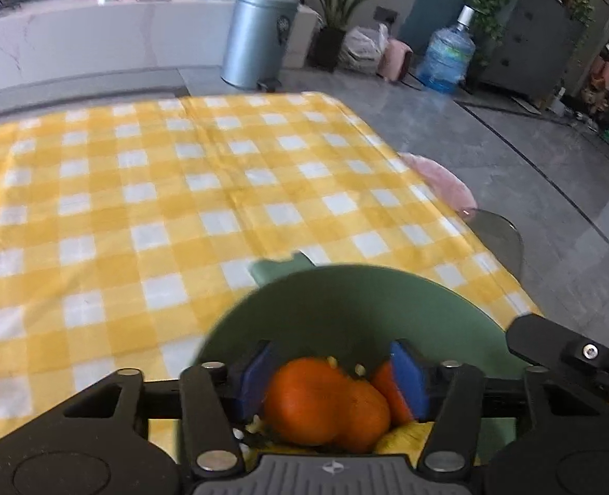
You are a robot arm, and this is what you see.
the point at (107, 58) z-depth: 50.3 in.
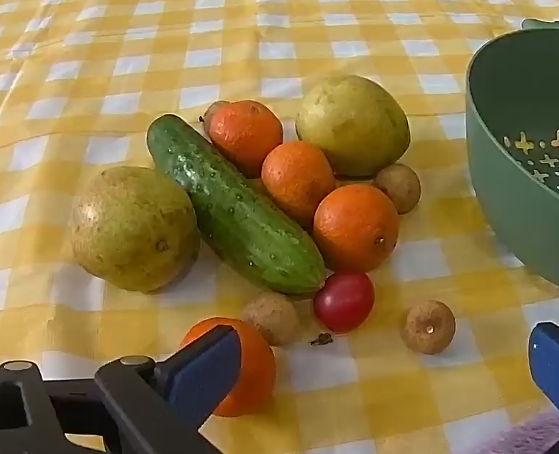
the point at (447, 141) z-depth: 13.7 in.
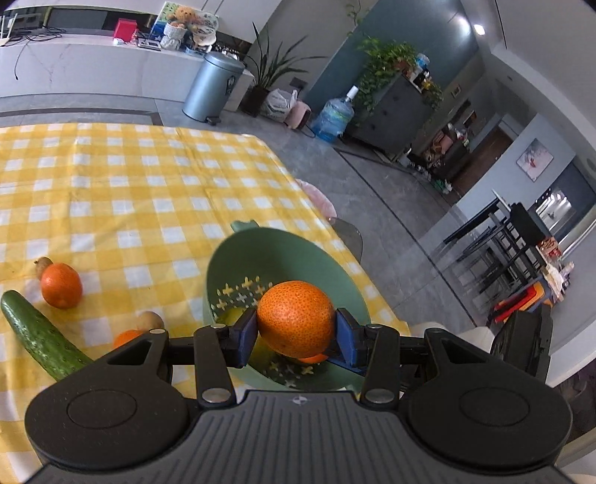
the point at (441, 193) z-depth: 172.8 in.
